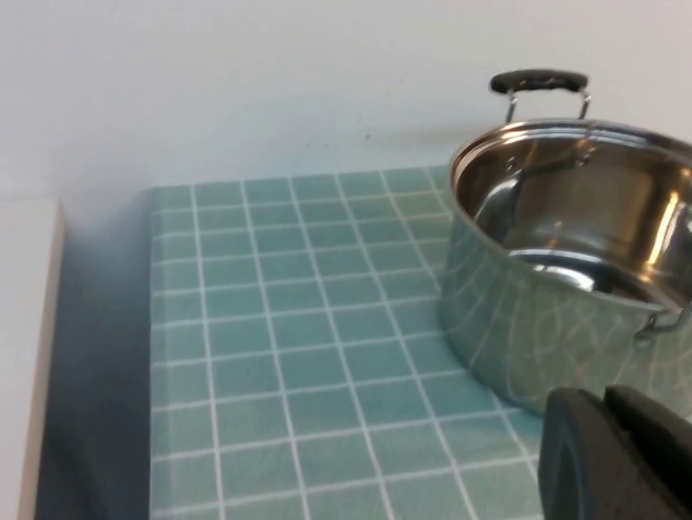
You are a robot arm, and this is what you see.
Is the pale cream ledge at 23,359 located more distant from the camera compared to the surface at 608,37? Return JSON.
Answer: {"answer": false}
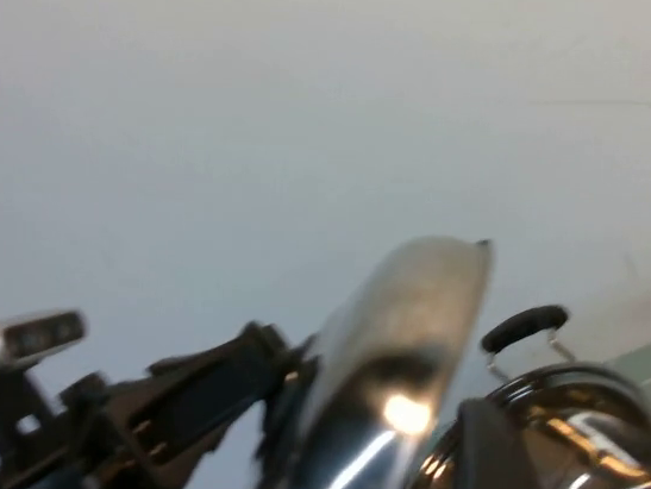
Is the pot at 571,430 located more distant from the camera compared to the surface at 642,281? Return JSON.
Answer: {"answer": false}
